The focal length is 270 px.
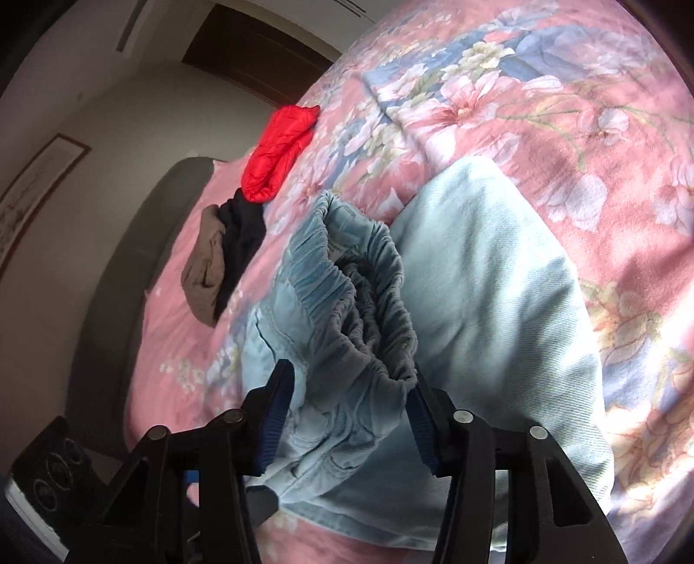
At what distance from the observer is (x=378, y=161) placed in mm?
236

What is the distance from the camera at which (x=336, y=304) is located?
0.341ft

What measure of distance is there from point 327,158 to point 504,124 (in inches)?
10.83

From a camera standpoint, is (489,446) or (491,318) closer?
(489,446)

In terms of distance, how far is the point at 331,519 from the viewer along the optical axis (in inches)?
4.48

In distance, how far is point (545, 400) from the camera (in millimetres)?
70

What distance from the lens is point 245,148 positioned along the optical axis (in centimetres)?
209.4

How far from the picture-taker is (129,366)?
718 mm

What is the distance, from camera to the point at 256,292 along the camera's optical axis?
0.376m

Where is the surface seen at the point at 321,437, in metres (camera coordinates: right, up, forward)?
(-0.010, -0.059, 0.102)

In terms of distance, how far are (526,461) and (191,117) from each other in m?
2.831

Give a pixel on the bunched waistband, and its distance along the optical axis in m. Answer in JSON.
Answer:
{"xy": [364, 303], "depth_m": 0.116}

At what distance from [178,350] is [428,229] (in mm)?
648

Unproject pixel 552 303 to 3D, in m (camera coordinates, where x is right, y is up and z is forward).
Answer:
(0.077, -0.002, 0.079)

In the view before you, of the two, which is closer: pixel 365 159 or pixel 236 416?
pixel 236 416

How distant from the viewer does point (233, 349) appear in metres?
0.390

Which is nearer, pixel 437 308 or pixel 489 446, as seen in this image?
pixel 489 446

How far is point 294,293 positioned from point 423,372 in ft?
0.230

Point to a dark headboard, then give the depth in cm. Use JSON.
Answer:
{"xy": [143, 242], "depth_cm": 94.9}
